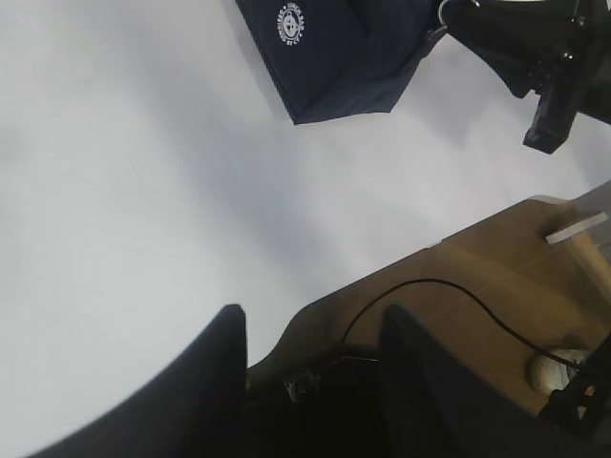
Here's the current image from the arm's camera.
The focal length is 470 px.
L/R of the bag @ x=342, y=57 w.r.t. gripper: Right
TCP to the bag @ x=342, y=57 along tool axis: 0.310 m
wrist-cam vertical offset from the gripper axis to the bag @ x=342, y=57: Up: 0.053 m
